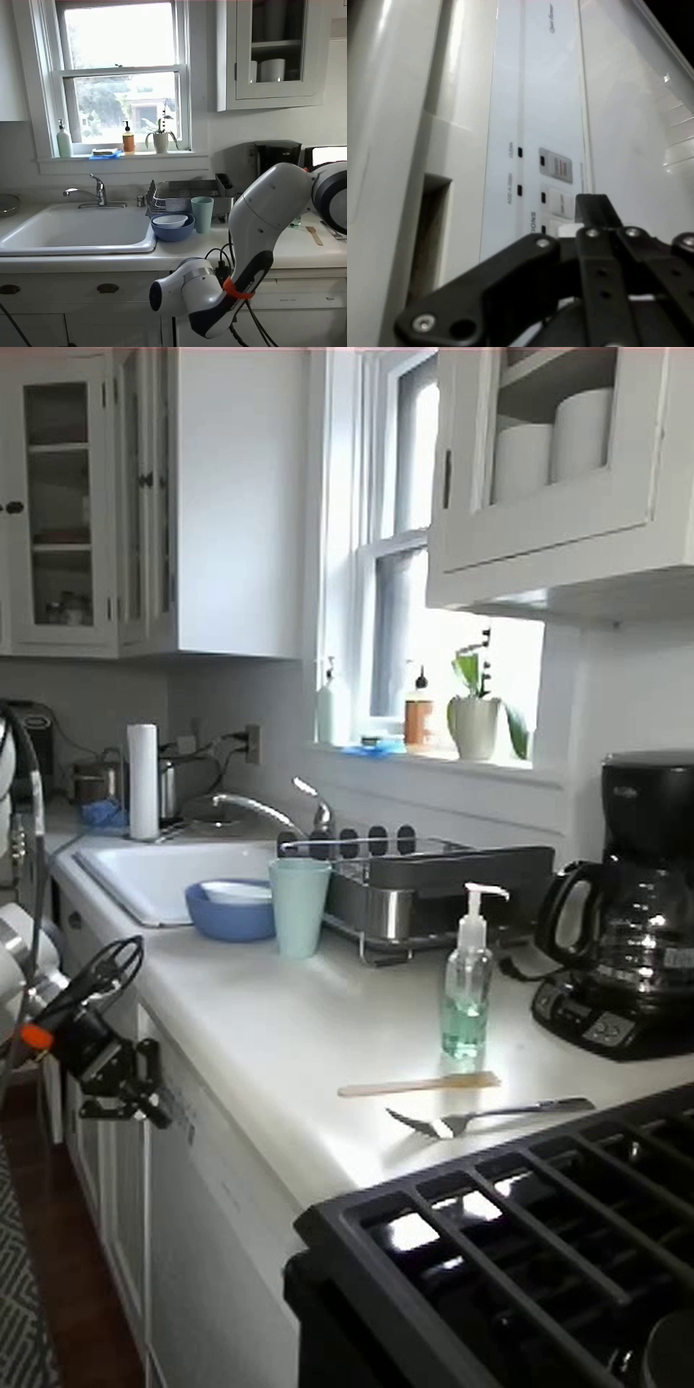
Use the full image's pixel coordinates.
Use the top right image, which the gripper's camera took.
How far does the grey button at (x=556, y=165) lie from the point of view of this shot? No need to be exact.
20 centimetres
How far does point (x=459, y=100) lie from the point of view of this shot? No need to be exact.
18 centimetres
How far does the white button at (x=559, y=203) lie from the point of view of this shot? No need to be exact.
19 centimetres
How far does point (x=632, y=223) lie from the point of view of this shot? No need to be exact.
26 centimetres
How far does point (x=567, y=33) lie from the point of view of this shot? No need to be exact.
27 centimetres
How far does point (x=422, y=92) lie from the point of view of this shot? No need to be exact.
14 centimetres
